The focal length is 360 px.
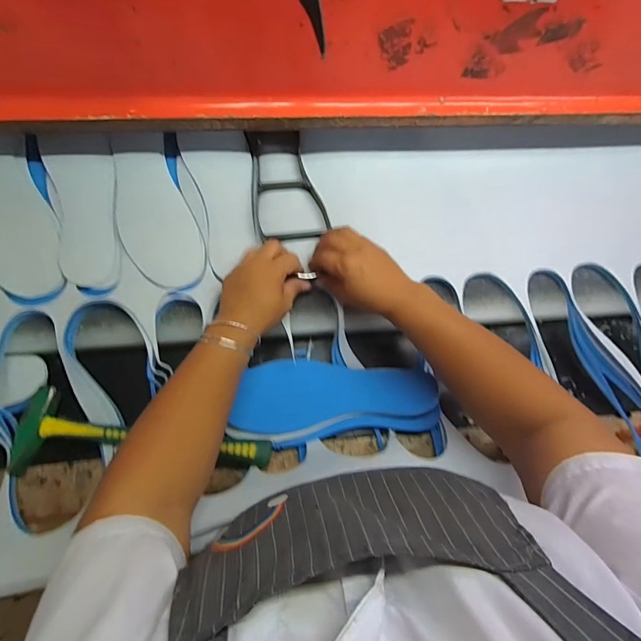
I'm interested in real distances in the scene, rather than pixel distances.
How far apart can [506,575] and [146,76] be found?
0.554 m

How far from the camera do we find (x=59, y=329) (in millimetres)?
433

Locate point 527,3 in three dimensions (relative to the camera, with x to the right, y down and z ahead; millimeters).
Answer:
(214, -328, 373)

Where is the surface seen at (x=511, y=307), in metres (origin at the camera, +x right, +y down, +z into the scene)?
(0.277, -0.018, 0.525)

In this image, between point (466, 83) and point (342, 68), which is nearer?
point (342, 68)

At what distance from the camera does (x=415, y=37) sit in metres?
0.400

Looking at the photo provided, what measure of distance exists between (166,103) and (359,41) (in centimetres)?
23.7

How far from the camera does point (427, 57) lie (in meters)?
0.422

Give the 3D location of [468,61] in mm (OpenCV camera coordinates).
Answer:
(178, -312, 434)

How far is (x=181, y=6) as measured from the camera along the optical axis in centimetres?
34.9

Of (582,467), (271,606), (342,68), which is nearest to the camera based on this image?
(271,606)

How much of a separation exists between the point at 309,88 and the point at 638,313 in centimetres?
56.7

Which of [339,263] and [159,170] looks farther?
[159,170]

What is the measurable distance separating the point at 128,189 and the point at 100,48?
15.9cm

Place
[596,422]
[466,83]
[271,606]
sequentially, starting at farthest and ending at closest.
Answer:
[466,83]
[596,422]
[271,606]

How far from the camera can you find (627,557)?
0.213m

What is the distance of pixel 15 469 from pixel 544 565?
0.525m

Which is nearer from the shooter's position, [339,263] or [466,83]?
[339,263]

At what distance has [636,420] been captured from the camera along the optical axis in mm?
529

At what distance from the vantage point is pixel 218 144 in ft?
1.693

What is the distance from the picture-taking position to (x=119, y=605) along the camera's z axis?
0.216m

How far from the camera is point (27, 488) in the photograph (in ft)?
1.385

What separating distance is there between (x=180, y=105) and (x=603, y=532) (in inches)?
22.70
